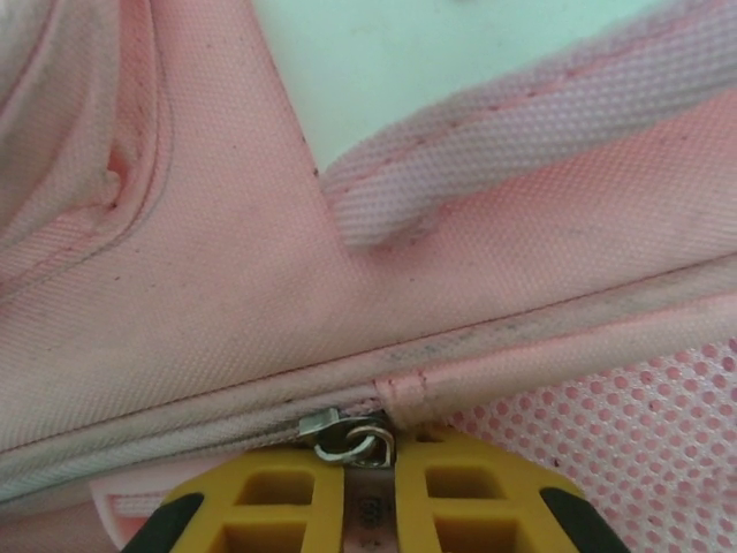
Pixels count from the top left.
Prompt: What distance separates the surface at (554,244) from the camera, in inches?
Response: 2.6 in

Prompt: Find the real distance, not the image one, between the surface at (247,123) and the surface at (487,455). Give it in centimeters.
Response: 6.7 cm

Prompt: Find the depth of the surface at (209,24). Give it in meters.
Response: 0.074 m

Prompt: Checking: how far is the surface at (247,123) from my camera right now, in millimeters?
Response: 73 mm

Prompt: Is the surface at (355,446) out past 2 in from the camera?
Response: yes

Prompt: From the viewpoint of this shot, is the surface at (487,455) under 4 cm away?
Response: no

